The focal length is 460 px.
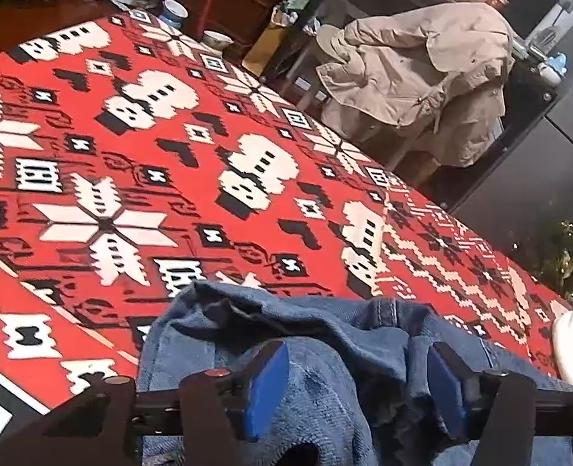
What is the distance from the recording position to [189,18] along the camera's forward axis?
1809 millimetres

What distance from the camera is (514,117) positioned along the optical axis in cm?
163.8

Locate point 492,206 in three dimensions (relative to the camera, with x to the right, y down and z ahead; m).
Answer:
(0.852, -0.114, 1.773)

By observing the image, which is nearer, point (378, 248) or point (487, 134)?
point (378, 248)

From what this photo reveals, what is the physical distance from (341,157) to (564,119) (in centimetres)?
139.7

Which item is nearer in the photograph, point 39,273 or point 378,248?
point 39,273

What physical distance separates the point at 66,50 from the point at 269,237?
0.294m

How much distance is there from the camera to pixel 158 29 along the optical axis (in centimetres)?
55.1

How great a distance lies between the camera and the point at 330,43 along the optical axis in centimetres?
122.7

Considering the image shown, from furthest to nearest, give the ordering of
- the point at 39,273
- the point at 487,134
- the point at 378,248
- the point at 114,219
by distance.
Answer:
the point at 487,134
the point at 378,248
the point at 114,219
the point at 39,273

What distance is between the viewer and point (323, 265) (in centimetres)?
39.9

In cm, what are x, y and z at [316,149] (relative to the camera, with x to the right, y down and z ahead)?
(3.6, -10.2, 55.0)

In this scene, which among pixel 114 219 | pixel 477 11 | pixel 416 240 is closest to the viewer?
pixel 114 219

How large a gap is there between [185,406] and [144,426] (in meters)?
0.014

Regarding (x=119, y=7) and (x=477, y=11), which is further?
(x=119, y=7)

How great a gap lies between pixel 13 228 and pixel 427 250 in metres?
0.438

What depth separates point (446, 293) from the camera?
1.566ft

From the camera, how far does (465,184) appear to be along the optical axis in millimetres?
1815

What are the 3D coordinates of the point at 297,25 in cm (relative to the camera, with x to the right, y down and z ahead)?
(1.9, -80.9, 166.3)

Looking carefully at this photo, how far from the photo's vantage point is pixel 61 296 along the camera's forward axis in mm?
246

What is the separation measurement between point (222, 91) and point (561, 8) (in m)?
2.032

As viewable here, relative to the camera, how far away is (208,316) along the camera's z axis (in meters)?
0.264

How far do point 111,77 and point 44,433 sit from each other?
422mm
